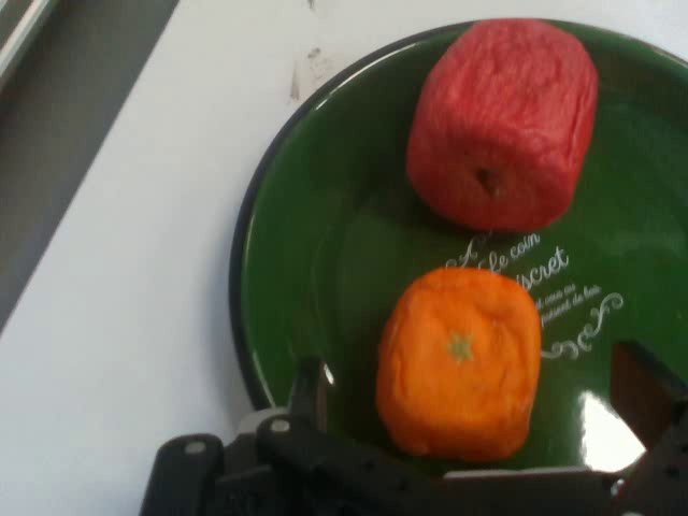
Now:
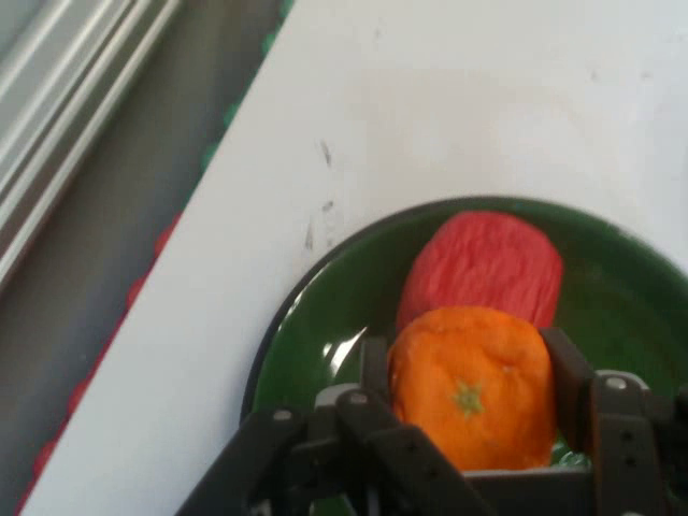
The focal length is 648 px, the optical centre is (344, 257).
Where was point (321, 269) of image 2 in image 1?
[315, 104]
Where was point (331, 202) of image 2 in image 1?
[318, 49]
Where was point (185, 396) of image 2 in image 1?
[161, 264]
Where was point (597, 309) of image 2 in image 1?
[627, 144]
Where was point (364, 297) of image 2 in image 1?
[365, 142]
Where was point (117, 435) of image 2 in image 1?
[83, 311]
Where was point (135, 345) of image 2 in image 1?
[98, 211]
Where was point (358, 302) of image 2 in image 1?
[358, 148]
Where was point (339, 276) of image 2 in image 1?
[335, 115]
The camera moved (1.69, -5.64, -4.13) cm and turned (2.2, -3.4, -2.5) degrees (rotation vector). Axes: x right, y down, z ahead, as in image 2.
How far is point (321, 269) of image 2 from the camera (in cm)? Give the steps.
In image 1: (315, 104)
Lens distortion: small
Corrected for the turn = (315, 104) rotated by (-2.2, 3.4, 2.5) degrees = (360, 130)
Parallax in y = 130 - 269 = -139 px
Pixels from centre = 130 - 257 = -127 px
Depth = (focal length · move down - pixels from centre · move ahead) / parallax = (648 · (-5.64) - (-127) · (-4.13)) / (-139) = (-3654.72 - 524.51) / (-139) = -4179.23 / (-139) = 30.1 cm
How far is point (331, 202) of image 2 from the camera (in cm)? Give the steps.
In image 1: (318, 49)
Lens distortion: small
Corrected for the turn = (318, 49) rotated by (-2.2, 3.4, 2.5) degrees = (365, 76)
Parallax in y = 76 - 202 = -126 px
Pixels from centre = 76 - 257 = -181 px
Depth = (focal length · move down - pixels from centre · move ahead) / parallax = (648 · (-5.64) - (-181) · (-4.13)) / (-126) = (-3654.72 - 747.53) / (-126) = -4402.25 / (-126) = 34.9 cm
